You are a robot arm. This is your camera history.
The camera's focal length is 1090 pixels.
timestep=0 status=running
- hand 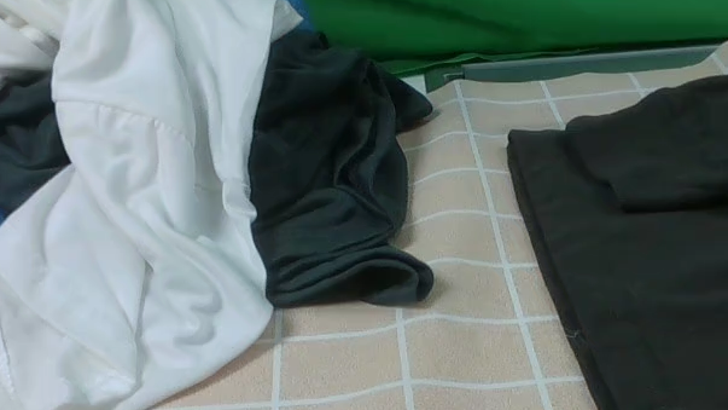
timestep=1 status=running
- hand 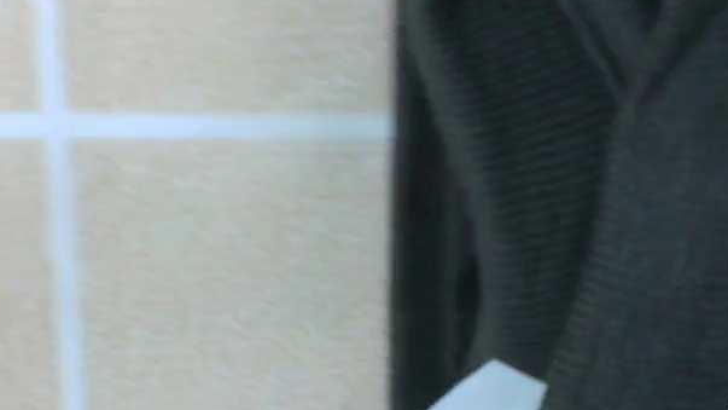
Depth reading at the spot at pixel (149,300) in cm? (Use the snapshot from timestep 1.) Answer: 11.9
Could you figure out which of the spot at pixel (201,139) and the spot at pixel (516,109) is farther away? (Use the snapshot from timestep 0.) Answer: spot at pixel (516,109)
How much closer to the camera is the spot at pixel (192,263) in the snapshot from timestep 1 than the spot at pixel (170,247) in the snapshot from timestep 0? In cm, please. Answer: 30.8
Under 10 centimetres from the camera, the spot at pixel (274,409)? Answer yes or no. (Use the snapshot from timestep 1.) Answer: no
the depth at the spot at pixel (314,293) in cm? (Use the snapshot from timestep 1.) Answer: 12.5
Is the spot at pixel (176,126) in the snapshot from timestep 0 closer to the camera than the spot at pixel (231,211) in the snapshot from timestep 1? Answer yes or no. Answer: no
